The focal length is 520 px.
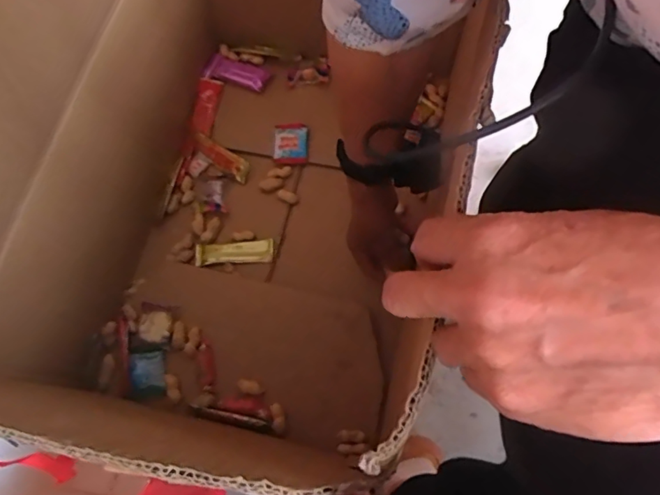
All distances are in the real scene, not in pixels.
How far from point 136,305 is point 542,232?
0.578 metres

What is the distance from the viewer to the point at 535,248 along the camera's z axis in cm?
17.5

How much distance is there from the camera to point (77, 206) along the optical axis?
0.555 metres

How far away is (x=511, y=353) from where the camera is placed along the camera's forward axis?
177 millimetres

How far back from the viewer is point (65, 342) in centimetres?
56.8

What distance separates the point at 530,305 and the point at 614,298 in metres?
0.025

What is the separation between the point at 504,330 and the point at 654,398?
0.159ft

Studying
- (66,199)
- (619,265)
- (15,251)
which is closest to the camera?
(619,265)

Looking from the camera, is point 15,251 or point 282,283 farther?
point 282,283

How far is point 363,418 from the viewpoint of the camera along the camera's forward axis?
61.0 centimetres

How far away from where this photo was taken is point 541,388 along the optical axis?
176mm

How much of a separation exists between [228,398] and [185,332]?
0.318 ft

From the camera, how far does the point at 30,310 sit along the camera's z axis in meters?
0.518

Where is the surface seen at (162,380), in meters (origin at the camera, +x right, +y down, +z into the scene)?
(-0.203, 0.161, 0.627)

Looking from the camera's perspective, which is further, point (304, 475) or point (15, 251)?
point (304, 475)

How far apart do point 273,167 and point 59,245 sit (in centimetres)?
30.4

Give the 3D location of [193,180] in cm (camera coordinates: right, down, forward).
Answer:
(-18.8, -9.3, 71.2)

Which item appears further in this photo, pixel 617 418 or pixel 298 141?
pixel 298 141

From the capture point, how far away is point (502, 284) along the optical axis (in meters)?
0.176

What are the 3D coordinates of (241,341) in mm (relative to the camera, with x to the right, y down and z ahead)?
(-110, 116, 640)

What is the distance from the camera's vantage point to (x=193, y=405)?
0.601 metres

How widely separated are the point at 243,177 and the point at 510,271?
598 mm

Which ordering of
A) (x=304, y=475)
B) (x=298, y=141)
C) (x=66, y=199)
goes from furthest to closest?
(x=298, y=141) → (x=304, y=475) → (x=66, y=199)
